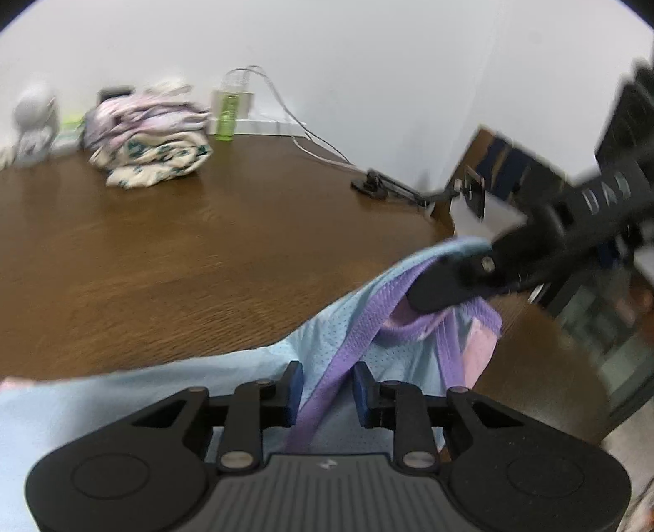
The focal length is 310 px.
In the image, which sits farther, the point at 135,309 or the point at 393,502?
the point at 135,309

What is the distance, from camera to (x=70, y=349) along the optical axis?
0.521 ft

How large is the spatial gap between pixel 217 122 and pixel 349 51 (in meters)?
0.34

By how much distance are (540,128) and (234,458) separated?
124.7 centimetres

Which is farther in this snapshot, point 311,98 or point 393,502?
point 311,98

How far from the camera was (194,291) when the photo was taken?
0.25 m

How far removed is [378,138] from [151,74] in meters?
0.58

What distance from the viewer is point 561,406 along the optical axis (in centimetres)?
24.9

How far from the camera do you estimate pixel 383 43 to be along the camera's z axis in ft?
2.01

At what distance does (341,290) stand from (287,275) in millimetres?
55

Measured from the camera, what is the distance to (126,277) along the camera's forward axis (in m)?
0.24

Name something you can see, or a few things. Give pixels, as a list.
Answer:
- wooden table [205,245]
- light-blue garment [230,378]

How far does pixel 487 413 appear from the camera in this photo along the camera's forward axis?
0.07 m

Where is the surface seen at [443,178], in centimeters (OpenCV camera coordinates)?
(40.3, -31.1, 100.7)

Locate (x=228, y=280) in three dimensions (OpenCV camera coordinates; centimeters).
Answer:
(-9.0, 1.2, 27.4)

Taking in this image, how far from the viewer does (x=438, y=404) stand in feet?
0.28

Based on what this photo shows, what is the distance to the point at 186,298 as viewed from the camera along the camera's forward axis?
24.0 centimetres

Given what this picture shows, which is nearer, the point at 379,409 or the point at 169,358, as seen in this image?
the point at 379,409
